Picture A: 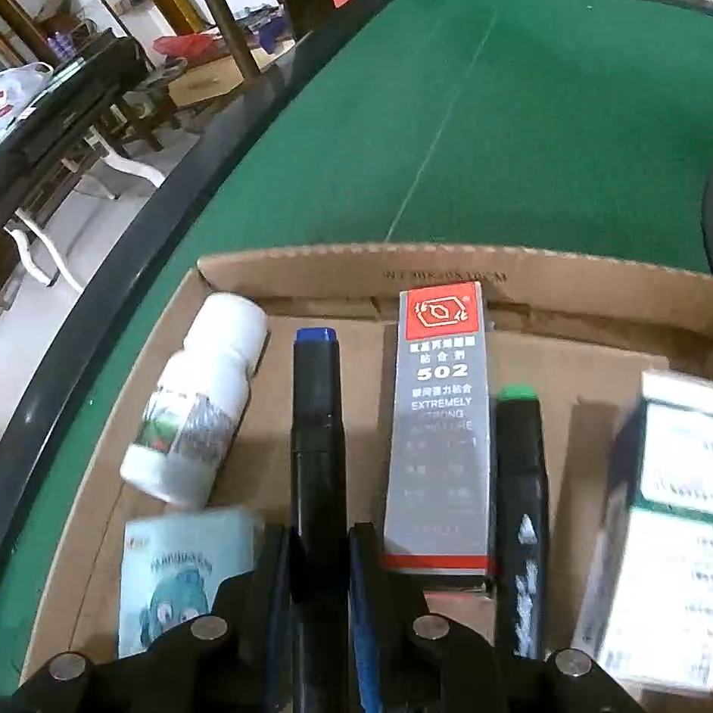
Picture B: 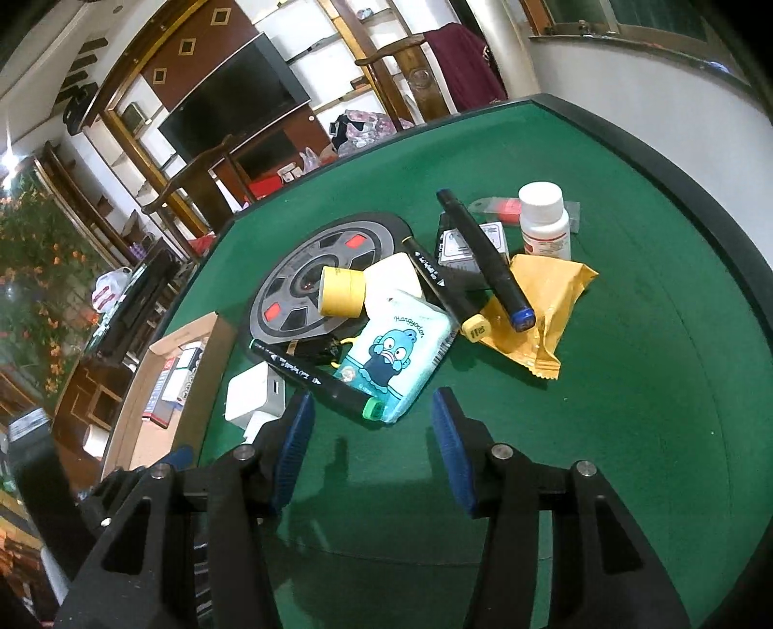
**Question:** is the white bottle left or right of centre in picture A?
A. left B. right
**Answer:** A

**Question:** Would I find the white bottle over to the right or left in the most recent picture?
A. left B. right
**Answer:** B

